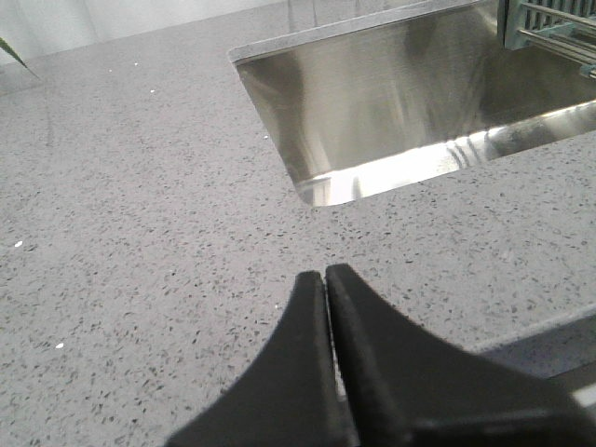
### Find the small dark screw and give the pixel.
can't see any small dark screw

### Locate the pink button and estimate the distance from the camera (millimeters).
not found

